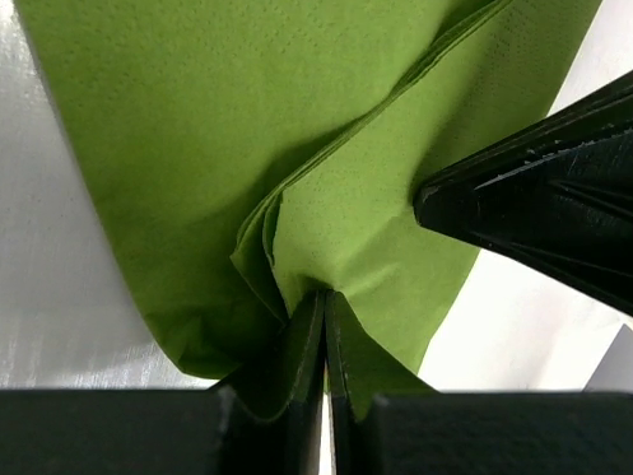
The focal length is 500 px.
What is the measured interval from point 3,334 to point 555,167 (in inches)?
4.98

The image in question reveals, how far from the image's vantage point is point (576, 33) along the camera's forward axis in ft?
0.510

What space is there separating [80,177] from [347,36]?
62 mm

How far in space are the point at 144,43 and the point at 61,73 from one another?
0.014 m

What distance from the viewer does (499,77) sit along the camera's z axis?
0.475ft

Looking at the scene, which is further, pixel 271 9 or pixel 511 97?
pixel 511 97

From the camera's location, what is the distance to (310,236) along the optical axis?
5.00 inches

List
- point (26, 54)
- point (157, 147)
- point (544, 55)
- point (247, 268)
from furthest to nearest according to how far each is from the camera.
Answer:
1. point (544, 55)
2. point (247, 268)
3. point (157, 147)
4. point (26, 54)

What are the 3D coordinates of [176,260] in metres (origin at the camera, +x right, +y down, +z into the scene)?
(-0.030, 0.005, 0.109)

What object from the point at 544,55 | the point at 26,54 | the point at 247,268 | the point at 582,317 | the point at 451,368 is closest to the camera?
the point at 26,54

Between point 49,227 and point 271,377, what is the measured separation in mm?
47

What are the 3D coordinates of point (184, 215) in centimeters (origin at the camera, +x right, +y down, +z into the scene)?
(-2.8, -0.5, 10.6)

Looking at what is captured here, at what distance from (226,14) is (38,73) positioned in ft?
0.109

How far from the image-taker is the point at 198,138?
3.92 inches

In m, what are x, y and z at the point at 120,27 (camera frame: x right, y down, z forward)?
(-0.031, -0.033, 0.080)

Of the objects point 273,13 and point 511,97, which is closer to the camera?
point 273,13

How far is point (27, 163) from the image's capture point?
0.267 ft

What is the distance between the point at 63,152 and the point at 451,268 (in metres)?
0.133

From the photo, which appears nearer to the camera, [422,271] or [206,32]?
[206,32]

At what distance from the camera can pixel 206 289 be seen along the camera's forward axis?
0.119 meters

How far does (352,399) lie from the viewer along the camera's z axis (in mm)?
71

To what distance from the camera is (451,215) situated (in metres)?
0.141

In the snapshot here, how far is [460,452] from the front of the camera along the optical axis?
0.102 ft
